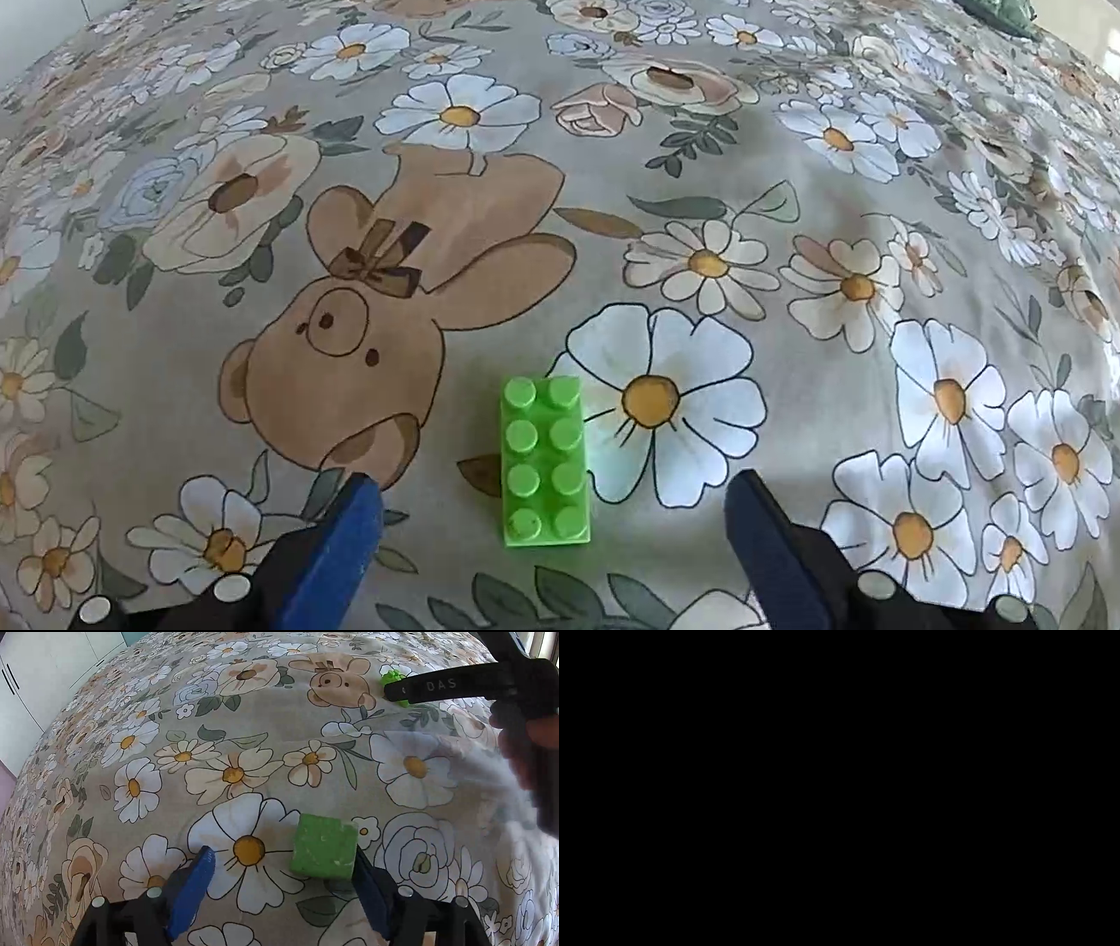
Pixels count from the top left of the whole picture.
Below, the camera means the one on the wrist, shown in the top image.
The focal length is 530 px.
In the real world, the longest dimension of the green brick seen at (545, 461) is about 4.1 centimetres.
The green brick seen at (545, 461) is roughly 2.1 centimetres across.
The distance between the camera and the green brick seen at (545, 461) comes out to 12.5 centimetres.
